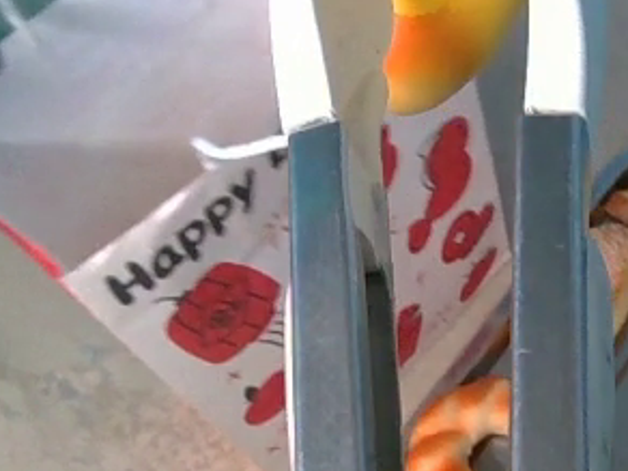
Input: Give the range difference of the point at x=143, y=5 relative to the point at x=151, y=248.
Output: 95 mm, approximately.
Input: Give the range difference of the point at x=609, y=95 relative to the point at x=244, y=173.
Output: 286 mm, approximately.
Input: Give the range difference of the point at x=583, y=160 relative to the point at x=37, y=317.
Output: -536 mm, approximately.
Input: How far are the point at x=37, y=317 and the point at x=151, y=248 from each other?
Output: My estimate is 349 mm.
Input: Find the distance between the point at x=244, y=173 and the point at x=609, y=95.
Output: Roughly 382 mm in a straight line.
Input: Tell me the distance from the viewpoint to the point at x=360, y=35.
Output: Maybe 110 mm.
